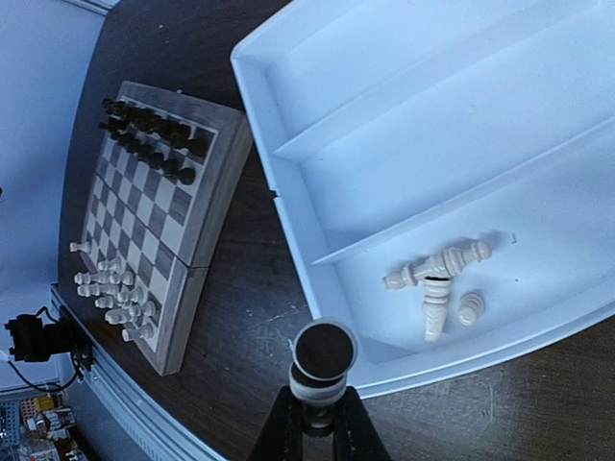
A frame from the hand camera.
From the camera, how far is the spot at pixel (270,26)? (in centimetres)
22.5 cm from the camera.
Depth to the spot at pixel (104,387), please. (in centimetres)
Around 44.8 cm.
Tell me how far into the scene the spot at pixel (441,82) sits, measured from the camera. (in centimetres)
I'd estimate 18.8 cm.
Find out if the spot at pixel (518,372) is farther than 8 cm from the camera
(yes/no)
Yes.
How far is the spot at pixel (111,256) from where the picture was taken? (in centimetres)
The camera is 36.8 cm from the spot at pixel (111,256).
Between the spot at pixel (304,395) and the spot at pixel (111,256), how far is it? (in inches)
Just about 15.3 in.
